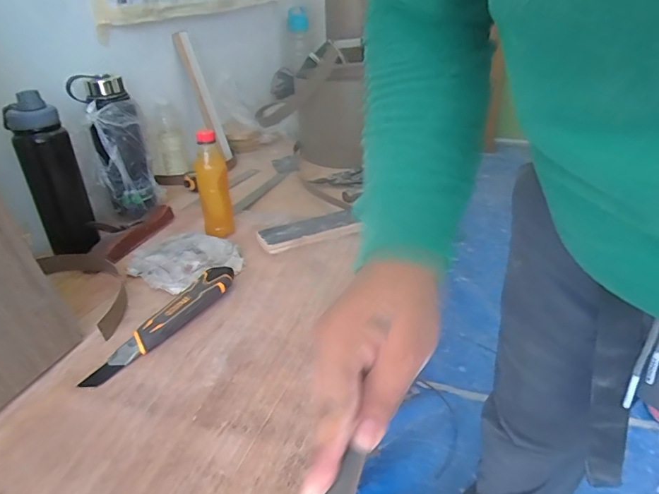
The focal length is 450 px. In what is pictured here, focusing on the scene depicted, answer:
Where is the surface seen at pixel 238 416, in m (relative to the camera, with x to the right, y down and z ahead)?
(-0.088, 0.163, 0.428)

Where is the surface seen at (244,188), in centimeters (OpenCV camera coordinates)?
(-19.8, -13.5, 102.2)

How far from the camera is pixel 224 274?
1.985 feet

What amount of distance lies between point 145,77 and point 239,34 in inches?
15.46

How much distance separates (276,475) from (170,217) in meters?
0.56

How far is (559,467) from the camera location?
0.68 m

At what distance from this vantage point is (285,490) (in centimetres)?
36.6

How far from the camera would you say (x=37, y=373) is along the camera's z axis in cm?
47.4

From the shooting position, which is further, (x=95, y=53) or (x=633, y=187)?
(x=95, y=53)

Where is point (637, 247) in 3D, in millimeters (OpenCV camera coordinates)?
(170, 0, 265)

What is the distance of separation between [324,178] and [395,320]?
747mm

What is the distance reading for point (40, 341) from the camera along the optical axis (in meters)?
0.48

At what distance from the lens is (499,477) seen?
75.9 centimetres

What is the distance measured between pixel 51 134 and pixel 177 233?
24.1cm

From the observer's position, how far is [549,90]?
240 mm

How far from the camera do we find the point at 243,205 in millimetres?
891

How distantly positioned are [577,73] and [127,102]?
0.76 metres

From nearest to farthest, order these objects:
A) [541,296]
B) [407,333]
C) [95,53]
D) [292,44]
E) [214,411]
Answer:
[407,333]
[214,411]
[541,296]
[95,53]
[292,44]

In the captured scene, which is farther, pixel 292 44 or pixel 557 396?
pixel 292 44

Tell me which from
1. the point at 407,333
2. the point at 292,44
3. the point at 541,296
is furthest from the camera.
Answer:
the point at 292,44

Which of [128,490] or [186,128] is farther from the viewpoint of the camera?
[186,128]

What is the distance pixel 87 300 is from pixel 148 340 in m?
0.17

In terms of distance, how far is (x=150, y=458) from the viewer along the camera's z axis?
0.39 meters
